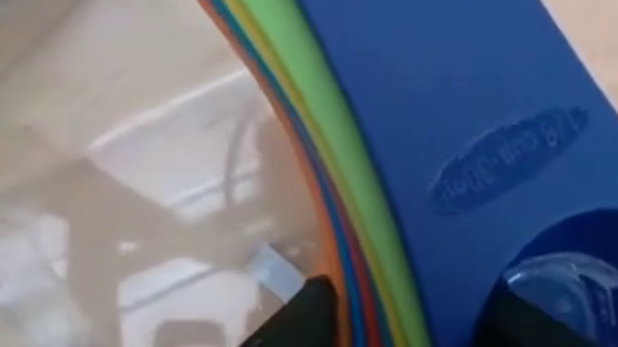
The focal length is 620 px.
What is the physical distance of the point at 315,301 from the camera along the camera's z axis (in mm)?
92

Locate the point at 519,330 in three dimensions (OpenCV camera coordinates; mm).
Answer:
(28, 21, 81)

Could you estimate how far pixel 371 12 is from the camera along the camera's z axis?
8.8 centimetres

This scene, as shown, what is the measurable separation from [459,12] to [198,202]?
0.359 feet

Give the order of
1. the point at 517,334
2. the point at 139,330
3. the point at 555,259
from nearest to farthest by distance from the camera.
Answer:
the point at 517,334 < the point at 555,259 < the point at 139,330

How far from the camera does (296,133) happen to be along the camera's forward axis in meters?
0.095

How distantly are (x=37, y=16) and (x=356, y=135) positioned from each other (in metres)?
0.142

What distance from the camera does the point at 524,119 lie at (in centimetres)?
8.9

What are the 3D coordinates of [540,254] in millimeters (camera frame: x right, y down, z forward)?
(36, 13, 95)

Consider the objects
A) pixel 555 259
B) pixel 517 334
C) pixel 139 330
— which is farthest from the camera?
pixel 139 330

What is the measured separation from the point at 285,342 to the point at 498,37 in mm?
53

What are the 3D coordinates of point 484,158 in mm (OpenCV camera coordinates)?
(25, -2, 88)

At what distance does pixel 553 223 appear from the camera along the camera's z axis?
0.088 meters

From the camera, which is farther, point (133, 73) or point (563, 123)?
point (133, 73)

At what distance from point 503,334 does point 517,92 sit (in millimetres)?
35

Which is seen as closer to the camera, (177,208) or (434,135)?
(434,135)

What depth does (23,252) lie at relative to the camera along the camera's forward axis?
0.180 m

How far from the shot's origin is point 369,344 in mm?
92

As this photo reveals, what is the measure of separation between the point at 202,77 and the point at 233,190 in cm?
3.5

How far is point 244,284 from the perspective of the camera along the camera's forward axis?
176 millimetres

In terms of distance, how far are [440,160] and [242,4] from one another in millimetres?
36

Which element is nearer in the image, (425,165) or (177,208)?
(425,165)

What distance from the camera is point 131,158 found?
0.602 feet
